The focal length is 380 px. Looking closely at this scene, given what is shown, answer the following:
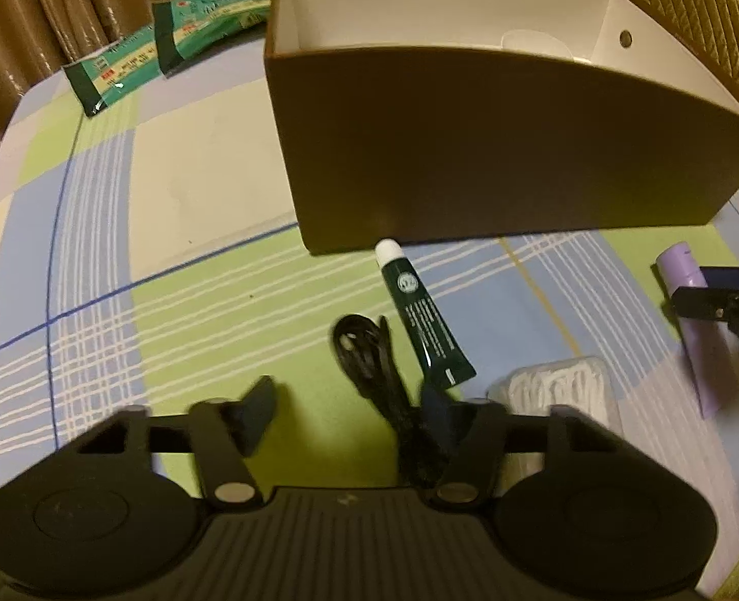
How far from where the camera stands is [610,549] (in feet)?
0.134

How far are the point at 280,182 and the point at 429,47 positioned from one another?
0.150 metres

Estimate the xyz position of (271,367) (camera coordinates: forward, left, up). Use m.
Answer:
(0.179, 0.047, -0.033)

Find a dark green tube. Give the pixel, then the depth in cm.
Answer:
[423, 318], 18.1 cm

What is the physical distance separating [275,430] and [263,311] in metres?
0.062

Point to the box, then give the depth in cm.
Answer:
(482, 140), 14.3 cm

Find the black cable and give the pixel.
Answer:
[374, 369]

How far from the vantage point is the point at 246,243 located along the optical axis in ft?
0.691

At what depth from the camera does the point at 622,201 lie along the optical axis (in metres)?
0.191

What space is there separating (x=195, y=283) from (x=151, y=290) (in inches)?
1.16

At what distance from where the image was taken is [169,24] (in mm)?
296

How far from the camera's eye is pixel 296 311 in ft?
0.633

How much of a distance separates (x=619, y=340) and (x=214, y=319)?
0.228 meters

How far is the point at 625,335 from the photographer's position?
187 millimetres

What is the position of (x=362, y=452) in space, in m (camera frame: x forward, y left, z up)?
(0.162, 0.003, -0.069)

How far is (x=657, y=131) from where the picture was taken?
13.5 centimetres

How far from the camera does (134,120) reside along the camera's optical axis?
10.49 inches

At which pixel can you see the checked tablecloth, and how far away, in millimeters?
(99,252), 205 millimeters

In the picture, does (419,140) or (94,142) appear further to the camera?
(94,142)

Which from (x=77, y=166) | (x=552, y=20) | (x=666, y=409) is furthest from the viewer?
(x=552, y=20)

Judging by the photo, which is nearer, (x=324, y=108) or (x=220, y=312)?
(x=324, y=108)
